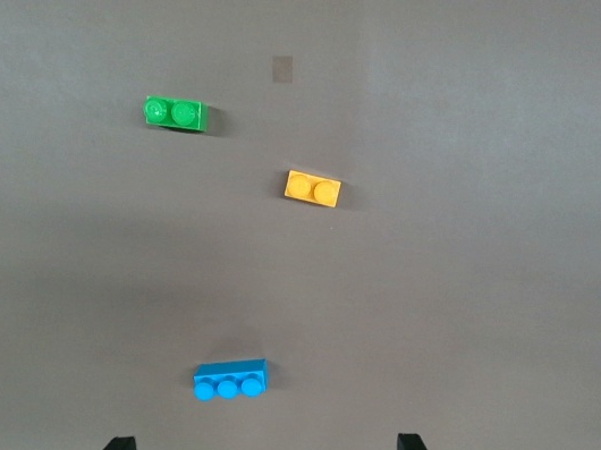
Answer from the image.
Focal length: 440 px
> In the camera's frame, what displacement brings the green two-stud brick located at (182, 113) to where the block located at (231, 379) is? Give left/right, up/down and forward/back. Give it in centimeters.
4.2 centimeters right, 32.0 centimeters down, 9.8 centimeters forward.
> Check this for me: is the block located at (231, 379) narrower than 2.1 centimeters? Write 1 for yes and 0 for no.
0
